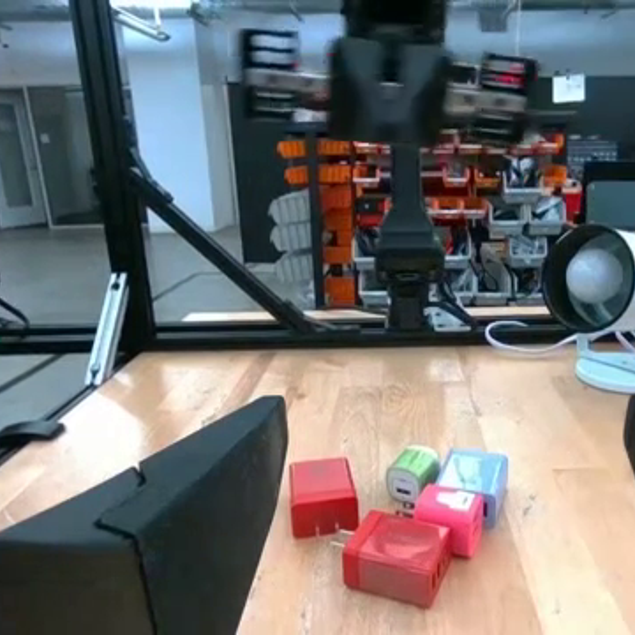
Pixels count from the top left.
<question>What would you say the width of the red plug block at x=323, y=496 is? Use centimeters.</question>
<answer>4.2 centimeters</answer>
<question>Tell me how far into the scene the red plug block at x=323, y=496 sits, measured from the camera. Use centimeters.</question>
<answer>38.2 centimeters</answer>
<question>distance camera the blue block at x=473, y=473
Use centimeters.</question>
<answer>40.3 centimeters</answer>
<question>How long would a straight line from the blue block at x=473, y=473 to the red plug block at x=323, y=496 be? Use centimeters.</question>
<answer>10.6 centimeters</answer>
